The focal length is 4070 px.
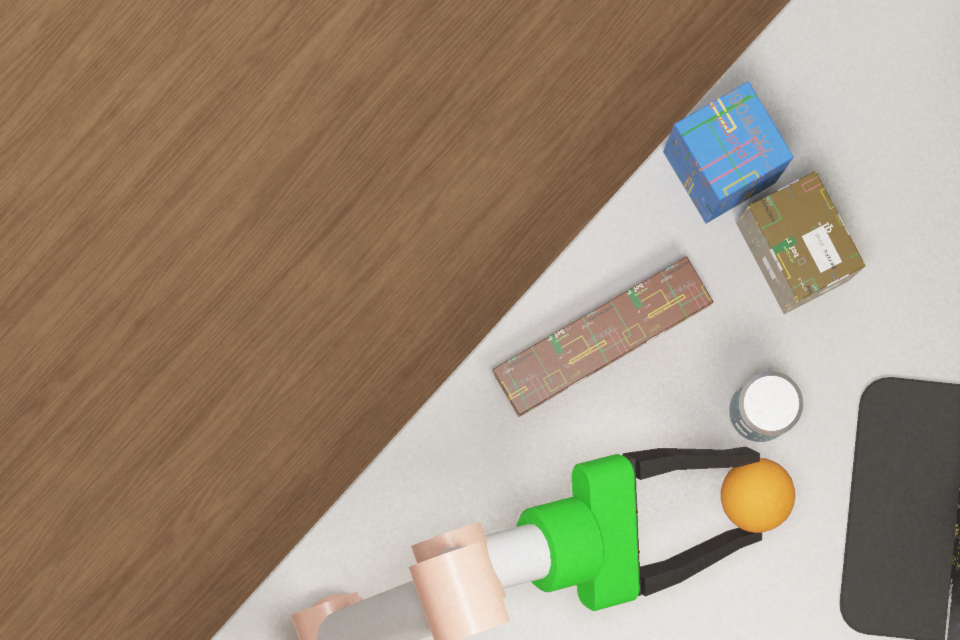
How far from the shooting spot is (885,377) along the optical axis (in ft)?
11.372

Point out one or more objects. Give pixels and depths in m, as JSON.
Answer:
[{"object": "box", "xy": [727, 152], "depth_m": 3.286}]

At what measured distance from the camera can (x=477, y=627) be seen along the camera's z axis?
115.30 inches

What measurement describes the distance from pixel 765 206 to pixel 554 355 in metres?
0.234

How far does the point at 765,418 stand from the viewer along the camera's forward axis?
3.337 metres

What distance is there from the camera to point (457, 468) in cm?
346.8

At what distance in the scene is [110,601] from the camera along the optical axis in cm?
418.4

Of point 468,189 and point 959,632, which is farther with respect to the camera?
point 468,189

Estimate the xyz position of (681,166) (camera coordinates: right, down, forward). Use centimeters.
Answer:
(16.9, -12.9, 341.2)

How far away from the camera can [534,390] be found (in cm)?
343.2

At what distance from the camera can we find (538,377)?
343.3cm

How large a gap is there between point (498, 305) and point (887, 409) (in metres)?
0.818

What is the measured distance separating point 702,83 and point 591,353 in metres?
0.846

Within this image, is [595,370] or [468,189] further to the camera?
[468,189]

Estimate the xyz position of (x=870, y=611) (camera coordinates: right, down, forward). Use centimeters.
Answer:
(33.1, 24.7, 345.0)

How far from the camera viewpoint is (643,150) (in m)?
4.218

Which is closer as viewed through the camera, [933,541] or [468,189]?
[933,541]

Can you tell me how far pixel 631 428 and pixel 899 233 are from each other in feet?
0.932
